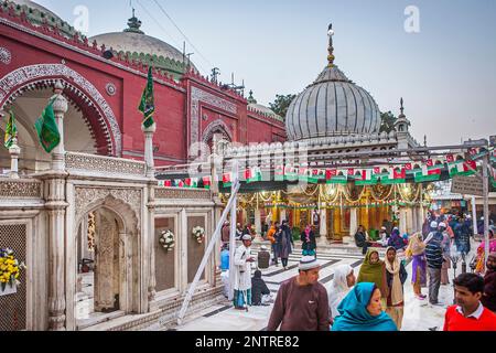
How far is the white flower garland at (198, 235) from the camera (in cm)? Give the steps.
Opposite edges: (198, 225), (198, 243)
Actual size ≈ 35.3 cm
Size in pixels = 243 - 225 = 18 px
Focal length ≈ 380 px
Depth = focal length * actual size / size in pixels = 380 * 35.3 / 18 = 745.2 cm
